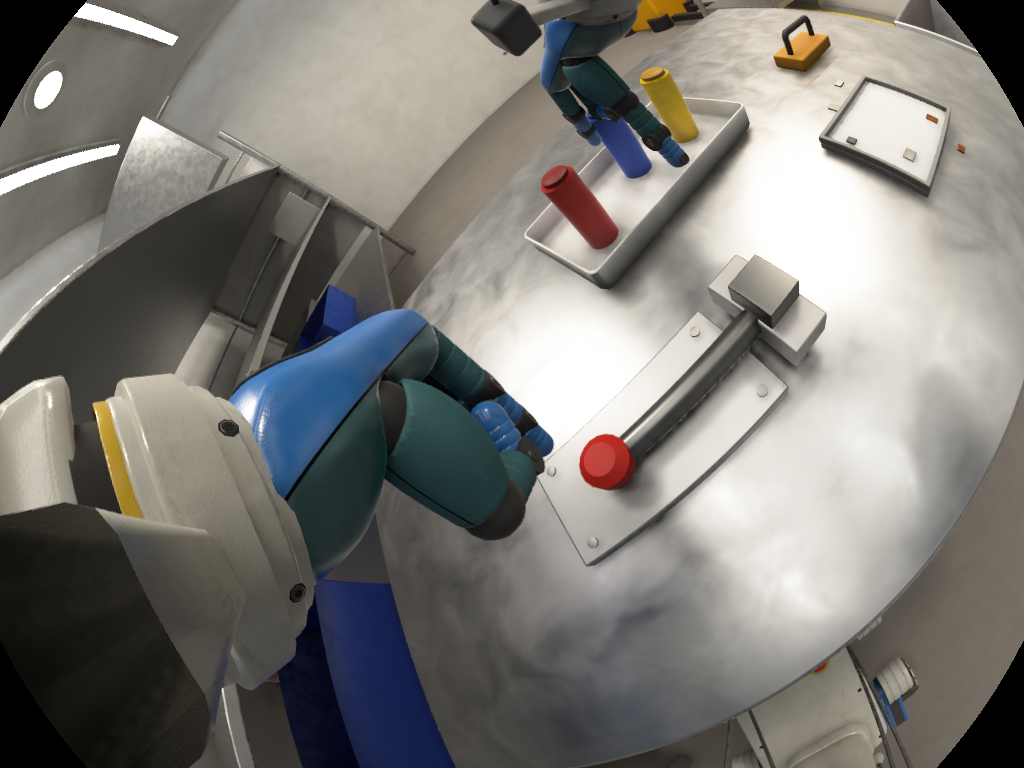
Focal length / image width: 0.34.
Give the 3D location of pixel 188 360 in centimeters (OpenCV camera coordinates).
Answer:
(-286.8, -20.8, 210.1)

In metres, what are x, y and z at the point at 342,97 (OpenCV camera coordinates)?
(-2.069, -3.497, 2.817)

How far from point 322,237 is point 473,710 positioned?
3357 millimetres

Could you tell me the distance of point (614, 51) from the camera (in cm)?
230.3

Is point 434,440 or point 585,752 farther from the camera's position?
point 585,752

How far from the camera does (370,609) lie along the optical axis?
72.6 centimetres

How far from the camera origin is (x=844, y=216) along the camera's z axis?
6.29 inches

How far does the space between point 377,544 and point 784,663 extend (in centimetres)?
110.1

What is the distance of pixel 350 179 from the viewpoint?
3583 millimetres

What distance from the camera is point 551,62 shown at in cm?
16.4

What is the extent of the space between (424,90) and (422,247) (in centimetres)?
245.9

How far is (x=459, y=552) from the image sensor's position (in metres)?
0.307

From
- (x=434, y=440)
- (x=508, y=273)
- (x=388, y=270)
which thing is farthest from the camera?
(x=388, y=270)

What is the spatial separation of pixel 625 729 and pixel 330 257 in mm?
3472

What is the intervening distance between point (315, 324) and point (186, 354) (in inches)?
61.73

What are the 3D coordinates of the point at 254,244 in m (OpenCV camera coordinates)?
(-2.333, -1.264, 2.338)

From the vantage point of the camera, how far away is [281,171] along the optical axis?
79.82 inches

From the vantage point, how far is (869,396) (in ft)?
0.427

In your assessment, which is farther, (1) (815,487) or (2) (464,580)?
(2) (464,580)

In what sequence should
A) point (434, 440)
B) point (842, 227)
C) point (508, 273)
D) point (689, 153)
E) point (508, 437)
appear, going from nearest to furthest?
point (434, 440), point (508, 437), point (842, 227), point (689, 153), point (508, 273)

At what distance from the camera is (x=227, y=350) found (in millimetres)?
2579

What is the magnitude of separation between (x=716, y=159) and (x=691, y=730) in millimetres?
476

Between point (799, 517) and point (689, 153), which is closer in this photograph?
point (799, 517)
